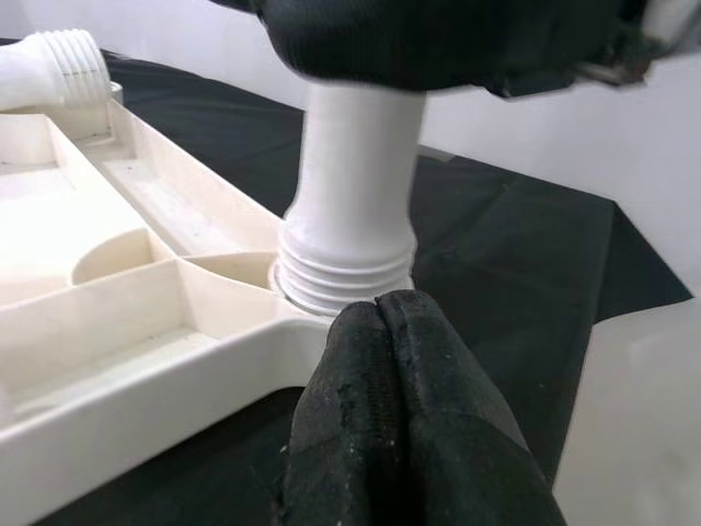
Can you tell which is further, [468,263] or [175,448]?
[468,263]

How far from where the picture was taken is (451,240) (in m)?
0.306

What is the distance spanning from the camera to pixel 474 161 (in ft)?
1.419

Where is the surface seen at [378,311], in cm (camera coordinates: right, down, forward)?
(0.5, 0.9, 8.6)

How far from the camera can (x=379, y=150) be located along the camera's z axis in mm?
150

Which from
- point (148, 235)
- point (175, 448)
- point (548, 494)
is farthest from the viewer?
point (148, 235)

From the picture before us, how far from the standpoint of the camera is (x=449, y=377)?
0.065 metres

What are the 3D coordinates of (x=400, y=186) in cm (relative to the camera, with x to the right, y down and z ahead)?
(1.6, -2.7, 16.1)

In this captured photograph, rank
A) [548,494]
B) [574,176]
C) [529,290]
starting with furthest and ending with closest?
[574,176] > [529,290] > [548,494]

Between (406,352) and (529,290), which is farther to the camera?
(529,290)

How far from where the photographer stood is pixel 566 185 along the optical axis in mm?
402

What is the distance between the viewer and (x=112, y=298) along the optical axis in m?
0.166

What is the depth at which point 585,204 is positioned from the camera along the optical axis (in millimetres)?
377

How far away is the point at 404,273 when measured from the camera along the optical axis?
0.177m

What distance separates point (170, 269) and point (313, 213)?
64 mm

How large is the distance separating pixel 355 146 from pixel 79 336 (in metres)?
0.122

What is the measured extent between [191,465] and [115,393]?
0.039 m

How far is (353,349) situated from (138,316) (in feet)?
0.448

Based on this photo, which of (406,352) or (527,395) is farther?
(527,395)

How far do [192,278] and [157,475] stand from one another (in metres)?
0.073

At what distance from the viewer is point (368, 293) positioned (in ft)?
0.546

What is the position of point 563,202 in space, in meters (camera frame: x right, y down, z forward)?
(0.175, -0.051, 0.376)
